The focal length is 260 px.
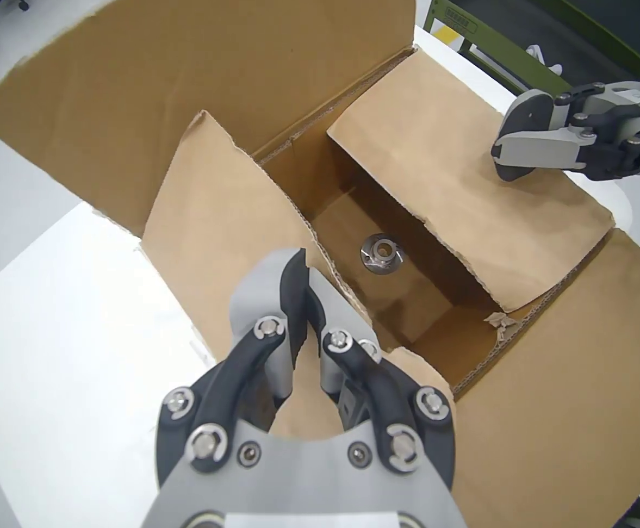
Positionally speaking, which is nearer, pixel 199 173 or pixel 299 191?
pixel 199 173

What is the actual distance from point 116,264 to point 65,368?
6.28 inches

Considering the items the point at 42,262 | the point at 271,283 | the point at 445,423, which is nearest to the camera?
the point at 445,423

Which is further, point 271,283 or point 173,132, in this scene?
point 173,132

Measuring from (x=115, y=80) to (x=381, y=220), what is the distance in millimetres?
313

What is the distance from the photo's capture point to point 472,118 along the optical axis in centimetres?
22.7

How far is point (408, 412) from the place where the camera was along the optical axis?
2.65 inches

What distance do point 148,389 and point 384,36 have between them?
18.22 inches

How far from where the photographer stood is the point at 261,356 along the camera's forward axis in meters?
0.082

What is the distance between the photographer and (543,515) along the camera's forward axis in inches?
5.43

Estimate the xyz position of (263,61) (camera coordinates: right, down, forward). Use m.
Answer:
(-0.038, -0.139, 0.175)

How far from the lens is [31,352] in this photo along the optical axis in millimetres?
327

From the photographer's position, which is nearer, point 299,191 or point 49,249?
point 299,191

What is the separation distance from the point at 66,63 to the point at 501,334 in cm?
30.9

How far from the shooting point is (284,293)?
100 millimetres

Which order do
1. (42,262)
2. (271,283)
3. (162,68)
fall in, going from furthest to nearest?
(42,262) > (162,68) > (271,283)

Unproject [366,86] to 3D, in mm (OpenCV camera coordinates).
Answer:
(42, -163, 240)

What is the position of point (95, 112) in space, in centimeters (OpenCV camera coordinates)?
(-12.8, -8.7, 13.7)

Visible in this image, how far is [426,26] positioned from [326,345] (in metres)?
1.109

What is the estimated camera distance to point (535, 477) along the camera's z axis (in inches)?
5.75

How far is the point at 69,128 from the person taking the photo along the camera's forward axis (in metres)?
0.133

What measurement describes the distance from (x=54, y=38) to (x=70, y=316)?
0.378m

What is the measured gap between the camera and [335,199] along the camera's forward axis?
0.378 m
